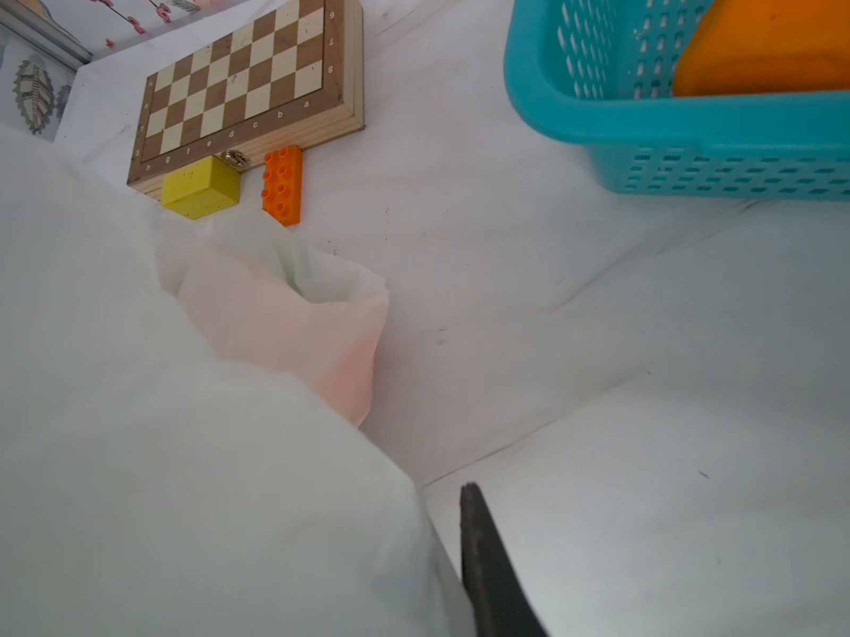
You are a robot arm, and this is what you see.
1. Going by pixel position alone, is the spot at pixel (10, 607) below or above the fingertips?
The spot at pixel (10, 607) appears below the fingertips in the frame.
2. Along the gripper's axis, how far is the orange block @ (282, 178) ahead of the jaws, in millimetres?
246 mm along the approach axis.
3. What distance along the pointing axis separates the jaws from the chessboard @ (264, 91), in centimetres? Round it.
Still 28 cm.
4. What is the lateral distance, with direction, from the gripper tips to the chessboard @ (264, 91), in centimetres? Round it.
About 14 cm to the left, I think.
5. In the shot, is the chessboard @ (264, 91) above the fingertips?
Yes.
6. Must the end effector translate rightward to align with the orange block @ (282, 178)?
No.
